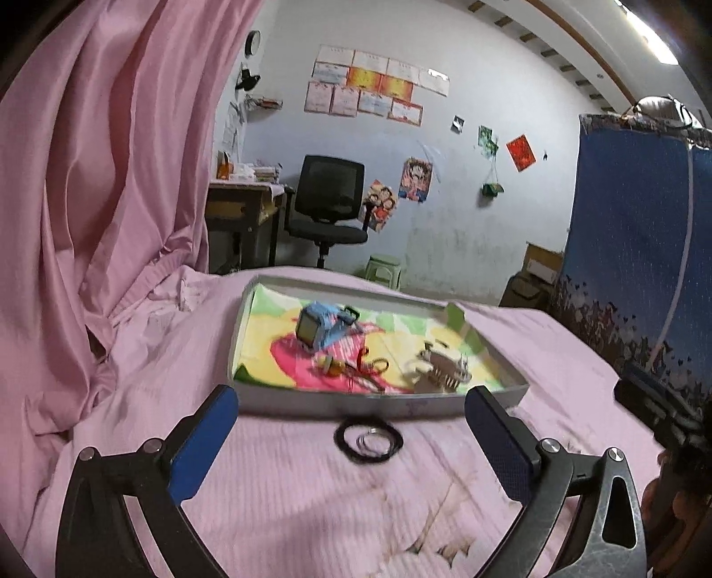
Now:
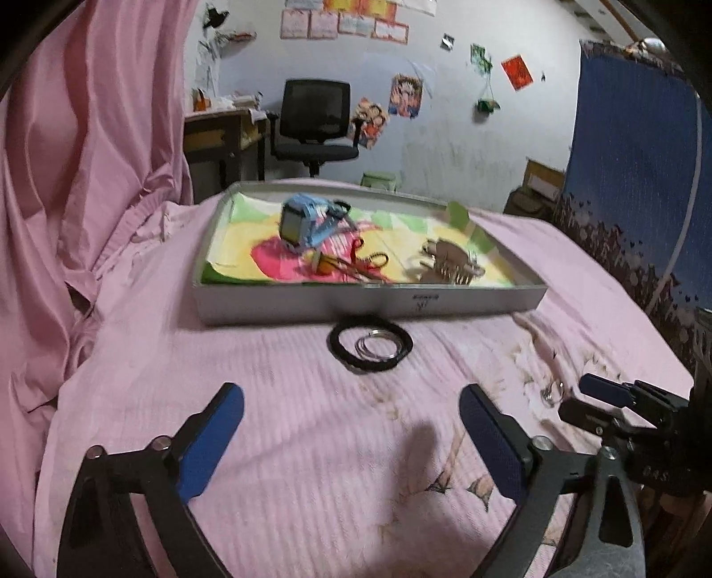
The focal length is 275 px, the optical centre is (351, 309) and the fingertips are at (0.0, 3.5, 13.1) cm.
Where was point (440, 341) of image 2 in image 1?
[426, 440]
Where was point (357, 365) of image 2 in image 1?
[357, 458]
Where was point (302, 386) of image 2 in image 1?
[314, 472]
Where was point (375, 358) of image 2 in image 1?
[372, 453]
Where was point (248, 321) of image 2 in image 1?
[268, 413]
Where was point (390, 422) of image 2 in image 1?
[380, 502]
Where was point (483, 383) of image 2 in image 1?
[459, 474]
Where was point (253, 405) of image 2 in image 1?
[276, 482]
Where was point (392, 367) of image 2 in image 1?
[385, 461]
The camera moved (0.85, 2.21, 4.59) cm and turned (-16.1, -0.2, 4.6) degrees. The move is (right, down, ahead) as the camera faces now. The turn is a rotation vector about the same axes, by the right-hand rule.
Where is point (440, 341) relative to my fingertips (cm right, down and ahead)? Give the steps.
Match in image 1: (426, 440)
Lens distortion: too large to triangulate
Depth ≈ 19.0 cm
Right of the camera ≈ 6.4 cm
Down from the camera ≈ 2.3 cm
Offset = (right, down, depth) - fingertips = (6.4, 2.3, 19.0) - (0.0, 3.5, 13.1) = (6.4, -1.2, 5.9) cm
Would the fingertips close on that exact spot? no
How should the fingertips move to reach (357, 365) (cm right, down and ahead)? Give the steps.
Match in image 1: (357, 458)
Lens distortion: too large to triangulate
Depth ≈ 15.9 cm
Right of the camera = (x - centre x) × depth / focal length = (357 - 351) × 15.9 / 275 = 0.3 cm
Down from the camera = (y - centre y) × depth / focal length = (365 - 309) × 15.9 / 275 = 3.2 cm
Offset = (right, down, depth) - fingertips = (0.3, 3.2, 15.9) - (0.0, 3.5, 13.1) = (0.3, -0.3, 2.8) cm
Would the fingertips close on that exact spot? no
